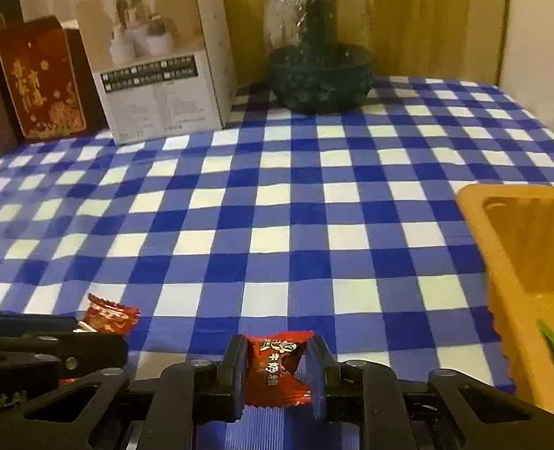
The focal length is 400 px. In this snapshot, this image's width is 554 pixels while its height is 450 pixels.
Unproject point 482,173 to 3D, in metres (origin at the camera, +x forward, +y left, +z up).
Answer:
(0.333, -0.186, 0.048)

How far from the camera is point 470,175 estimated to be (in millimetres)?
331

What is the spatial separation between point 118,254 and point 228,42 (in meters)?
0.316

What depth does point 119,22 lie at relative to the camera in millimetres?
352

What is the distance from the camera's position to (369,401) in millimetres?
75

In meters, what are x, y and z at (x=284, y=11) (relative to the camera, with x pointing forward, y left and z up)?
(0.377, -0.008, 0.220)

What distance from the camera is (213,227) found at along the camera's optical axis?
0.985 ft

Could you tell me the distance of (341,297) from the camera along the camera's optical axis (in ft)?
0.776

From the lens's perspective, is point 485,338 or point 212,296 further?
point 212,296

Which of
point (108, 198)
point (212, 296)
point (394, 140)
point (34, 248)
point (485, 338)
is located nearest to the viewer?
point (485, 338)

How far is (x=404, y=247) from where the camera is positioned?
266 millimetres

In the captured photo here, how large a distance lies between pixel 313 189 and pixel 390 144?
0.109 meters

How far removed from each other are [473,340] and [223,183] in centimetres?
23.5

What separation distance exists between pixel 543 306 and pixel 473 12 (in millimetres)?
440

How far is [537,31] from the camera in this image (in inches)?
15.67

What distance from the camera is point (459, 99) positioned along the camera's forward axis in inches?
18.54

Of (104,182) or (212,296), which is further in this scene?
(104,182)
